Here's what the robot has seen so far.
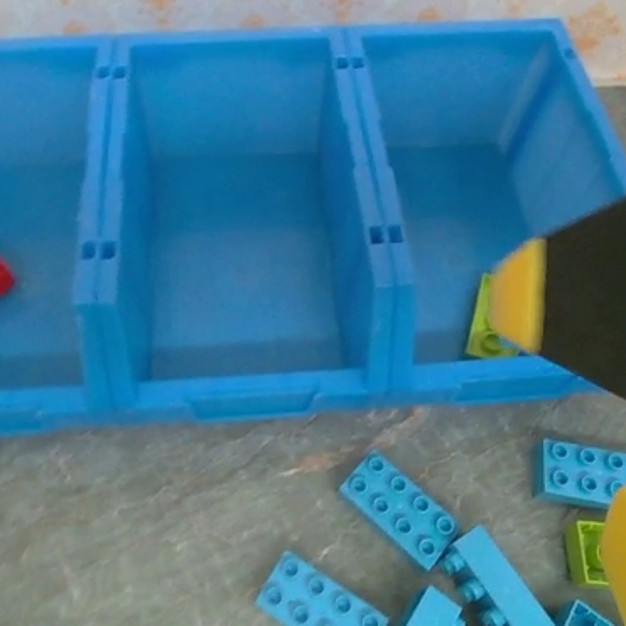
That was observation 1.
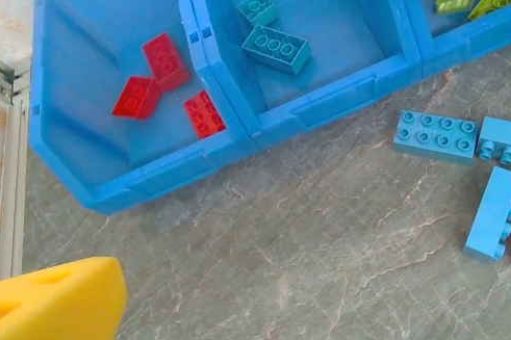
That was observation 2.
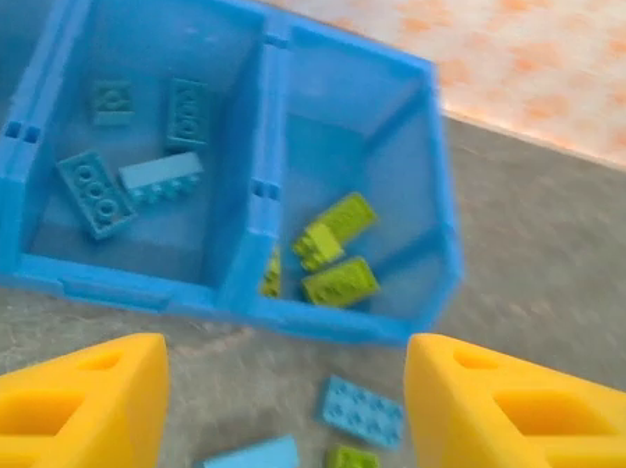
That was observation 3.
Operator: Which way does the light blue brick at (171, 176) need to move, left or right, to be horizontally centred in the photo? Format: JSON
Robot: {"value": "right"}
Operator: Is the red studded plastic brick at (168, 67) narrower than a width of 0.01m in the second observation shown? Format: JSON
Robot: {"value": false}
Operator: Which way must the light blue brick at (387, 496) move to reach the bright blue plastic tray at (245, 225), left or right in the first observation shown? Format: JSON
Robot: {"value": "left"}
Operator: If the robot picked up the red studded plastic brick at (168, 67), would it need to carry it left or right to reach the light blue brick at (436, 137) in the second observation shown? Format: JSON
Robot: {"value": "right"}
